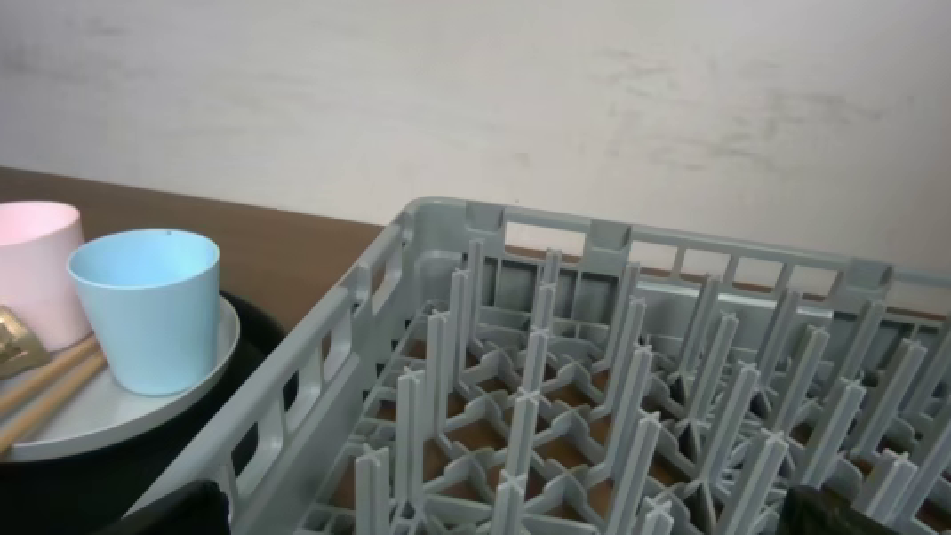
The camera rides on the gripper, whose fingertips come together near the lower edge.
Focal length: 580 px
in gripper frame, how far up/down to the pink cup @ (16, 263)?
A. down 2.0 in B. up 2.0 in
A

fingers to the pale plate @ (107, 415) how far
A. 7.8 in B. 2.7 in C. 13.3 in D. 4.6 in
C

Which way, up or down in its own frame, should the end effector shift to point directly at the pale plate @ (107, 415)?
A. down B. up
A

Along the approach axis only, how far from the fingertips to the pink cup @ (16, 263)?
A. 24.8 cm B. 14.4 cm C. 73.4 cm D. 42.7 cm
A

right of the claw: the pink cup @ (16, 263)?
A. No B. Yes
A

